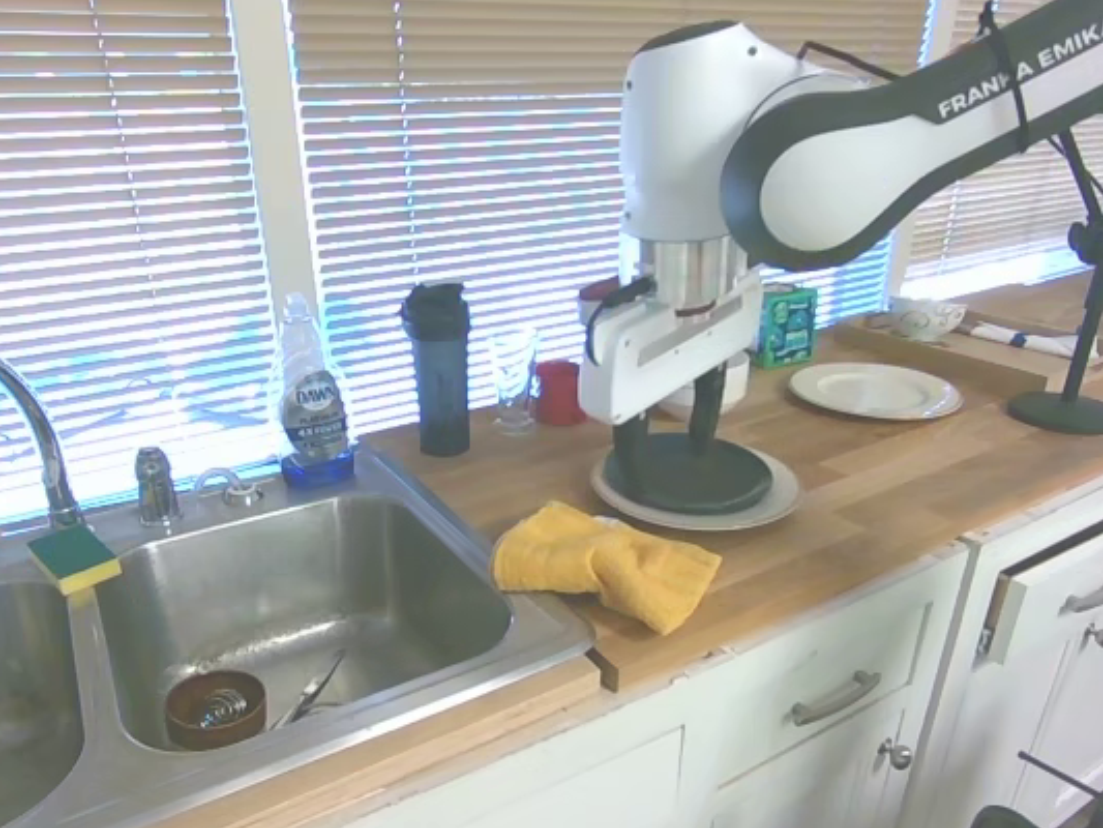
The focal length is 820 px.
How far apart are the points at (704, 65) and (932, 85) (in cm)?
14.3
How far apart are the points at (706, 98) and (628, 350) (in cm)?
17.2
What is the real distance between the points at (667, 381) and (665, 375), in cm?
0.7
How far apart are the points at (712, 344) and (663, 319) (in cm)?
8.2
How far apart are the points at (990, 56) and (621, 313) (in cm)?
25.9
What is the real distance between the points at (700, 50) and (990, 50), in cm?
16.6
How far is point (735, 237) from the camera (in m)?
0.508
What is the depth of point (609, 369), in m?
0.596
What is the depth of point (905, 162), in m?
0.447
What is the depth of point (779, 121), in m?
0.461
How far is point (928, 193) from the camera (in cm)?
45.6
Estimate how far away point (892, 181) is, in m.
0.452
